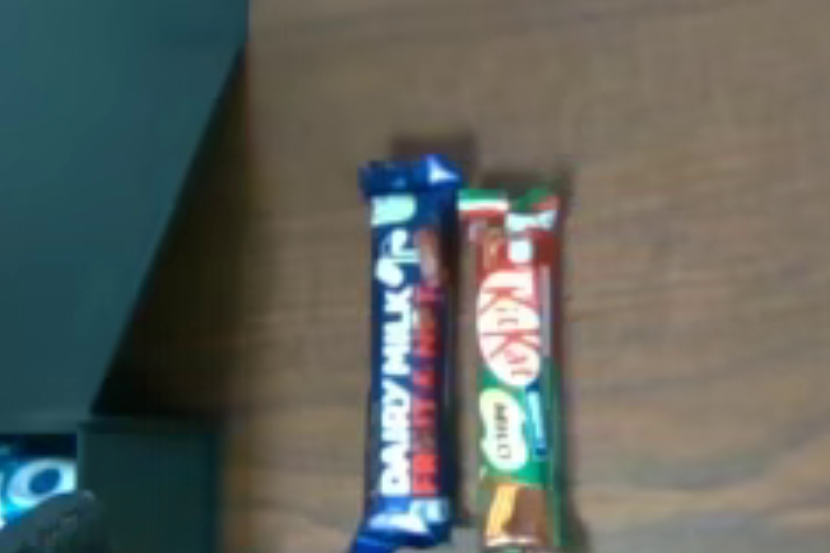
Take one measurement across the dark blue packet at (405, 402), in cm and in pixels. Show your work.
Physical span ≈ 13.9 cm
Endpoints: (400, 546), (414, 161)
Span in pixels = √((414 - 400)² + (546 - 161)²) = 385 px
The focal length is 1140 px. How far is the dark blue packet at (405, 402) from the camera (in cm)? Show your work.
Distance from the camera = focal length · physical span / span in pixels = 1140 · 13.9 / 385 = 41.2 cm
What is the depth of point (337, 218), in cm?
45.7
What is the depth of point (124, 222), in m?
0.43
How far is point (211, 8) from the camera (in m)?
0.50
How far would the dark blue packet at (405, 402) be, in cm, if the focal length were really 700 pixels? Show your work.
Distance from the camera = focal length · physical span / span in pixels = 700 · 13.9 / 385 = 25.3 cm
